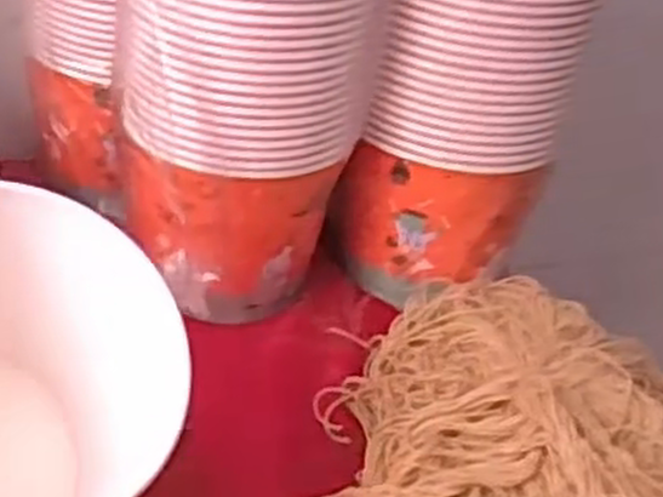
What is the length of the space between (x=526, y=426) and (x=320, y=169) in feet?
0.718

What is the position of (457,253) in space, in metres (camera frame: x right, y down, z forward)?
(0.092, 0.003, 0.755)

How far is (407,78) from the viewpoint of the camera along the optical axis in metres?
0.675

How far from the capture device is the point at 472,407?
1.889 ft

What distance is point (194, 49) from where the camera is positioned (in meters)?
0.596

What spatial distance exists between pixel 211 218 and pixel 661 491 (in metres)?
0.301

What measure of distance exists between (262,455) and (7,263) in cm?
24.2

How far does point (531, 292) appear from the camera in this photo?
26.92 inches

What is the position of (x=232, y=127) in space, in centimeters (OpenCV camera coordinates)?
(-6.4, -7.8, 61.6)

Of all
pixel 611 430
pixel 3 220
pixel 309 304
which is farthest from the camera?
pixel 309 304

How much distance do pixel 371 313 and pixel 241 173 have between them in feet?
0.601

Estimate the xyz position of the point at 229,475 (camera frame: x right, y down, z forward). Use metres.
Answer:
(-0.064, 0.139, 0.605)

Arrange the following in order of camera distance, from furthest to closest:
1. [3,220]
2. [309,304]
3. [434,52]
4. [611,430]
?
1. [309,304]
2. [434,52]
3. [611,430]
4. [3,220]

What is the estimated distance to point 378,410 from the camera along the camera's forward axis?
627 millimetres

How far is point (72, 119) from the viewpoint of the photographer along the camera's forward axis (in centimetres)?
77.3

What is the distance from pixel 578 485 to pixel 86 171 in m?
0.463

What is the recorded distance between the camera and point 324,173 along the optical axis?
681mm

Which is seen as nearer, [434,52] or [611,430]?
[611,430]

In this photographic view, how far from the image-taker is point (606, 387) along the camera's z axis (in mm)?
593

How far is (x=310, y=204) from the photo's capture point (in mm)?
690

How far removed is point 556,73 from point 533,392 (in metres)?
0.226

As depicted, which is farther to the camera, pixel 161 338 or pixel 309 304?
pixel 309 304

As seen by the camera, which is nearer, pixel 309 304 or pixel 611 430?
pixel 611 430
